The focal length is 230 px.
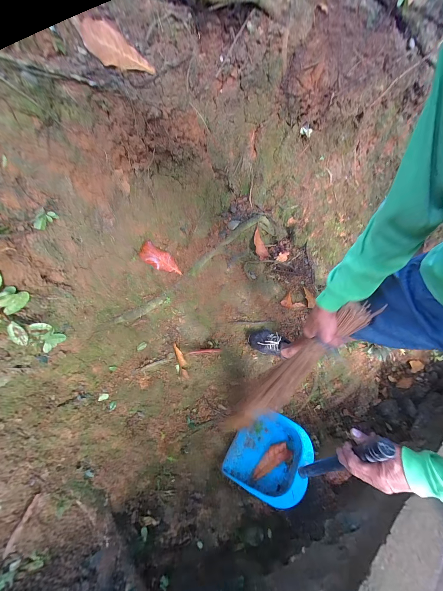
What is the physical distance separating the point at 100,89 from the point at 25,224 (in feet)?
1.399

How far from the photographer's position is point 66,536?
0.648 meters

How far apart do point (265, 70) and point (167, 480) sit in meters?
1.807

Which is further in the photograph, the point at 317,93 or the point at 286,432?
the point at 317,93

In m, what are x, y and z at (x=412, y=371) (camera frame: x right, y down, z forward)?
(1.503, 0.598, 1.771)

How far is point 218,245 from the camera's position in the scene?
1.190 metres

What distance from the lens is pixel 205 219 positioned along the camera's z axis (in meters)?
1.193

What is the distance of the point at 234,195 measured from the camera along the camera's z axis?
4.496 feet

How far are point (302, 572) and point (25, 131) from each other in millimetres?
1332

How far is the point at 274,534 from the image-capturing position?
0.783m

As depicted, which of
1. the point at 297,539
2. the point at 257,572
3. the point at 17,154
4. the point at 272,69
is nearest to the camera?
the point at 17,154

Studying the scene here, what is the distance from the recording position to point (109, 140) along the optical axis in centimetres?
66.4

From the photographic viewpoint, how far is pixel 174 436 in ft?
2.876

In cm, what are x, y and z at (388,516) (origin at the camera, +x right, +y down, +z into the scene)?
(48.0, 63.6, 64.8)

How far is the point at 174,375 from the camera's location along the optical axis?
939mm

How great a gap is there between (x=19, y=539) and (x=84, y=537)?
161 mm

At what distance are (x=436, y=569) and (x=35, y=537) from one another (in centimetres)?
105.8

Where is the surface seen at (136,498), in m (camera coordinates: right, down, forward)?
(-0.299, 0.709, 0.787)

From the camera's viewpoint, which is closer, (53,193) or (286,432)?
(53,193)

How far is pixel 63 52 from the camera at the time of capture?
60.4cm

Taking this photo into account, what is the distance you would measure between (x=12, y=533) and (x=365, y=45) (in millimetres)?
2254

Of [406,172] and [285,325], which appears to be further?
[285,325]

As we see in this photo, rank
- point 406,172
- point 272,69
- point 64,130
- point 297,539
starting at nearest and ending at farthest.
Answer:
point 406,172 → point 64,130 → point 297,539 → point 272,69
